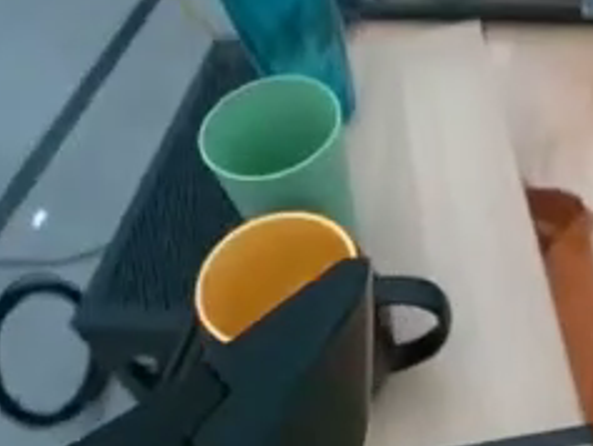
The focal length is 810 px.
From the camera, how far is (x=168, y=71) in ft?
7.879

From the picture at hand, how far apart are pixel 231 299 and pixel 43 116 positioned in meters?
2.088

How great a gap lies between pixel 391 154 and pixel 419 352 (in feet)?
0.626

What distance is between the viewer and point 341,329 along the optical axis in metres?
0.085

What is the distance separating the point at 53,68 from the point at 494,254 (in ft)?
7.281

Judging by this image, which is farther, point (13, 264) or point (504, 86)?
point (13, 264)

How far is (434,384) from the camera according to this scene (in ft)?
1.609

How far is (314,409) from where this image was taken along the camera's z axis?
76 mm

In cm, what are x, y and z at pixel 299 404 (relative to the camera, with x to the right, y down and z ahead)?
(0.1, 1.5, 7.2)

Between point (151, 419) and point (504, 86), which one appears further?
point (504, 86)

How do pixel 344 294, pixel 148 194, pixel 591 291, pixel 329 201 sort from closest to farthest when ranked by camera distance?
pixel 344 294, pixel 329 201, pixel 591 291, pixel 148 194

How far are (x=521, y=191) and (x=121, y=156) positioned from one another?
5.762 feet

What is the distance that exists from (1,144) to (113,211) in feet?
1.593

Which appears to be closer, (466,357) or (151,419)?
(151,419)

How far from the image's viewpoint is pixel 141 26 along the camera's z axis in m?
2.584

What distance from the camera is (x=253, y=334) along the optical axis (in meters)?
0.084

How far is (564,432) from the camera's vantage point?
0.450 metres

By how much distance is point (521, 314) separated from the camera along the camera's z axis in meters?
0.504

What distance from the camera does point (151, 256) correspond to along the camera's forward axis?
3.849ft

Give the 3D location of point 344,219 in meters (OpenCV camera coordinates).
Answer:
(0.031, -0.003, 0.511)

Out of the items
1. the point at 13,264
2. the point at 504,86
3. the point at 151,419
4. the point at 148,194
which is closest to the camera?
the point at 151,419

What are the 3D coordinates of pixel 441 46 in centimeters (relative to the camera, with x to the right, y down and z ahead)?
(12.6, -15.2, 68.3)

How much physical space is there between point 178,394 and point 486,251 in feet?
1.599
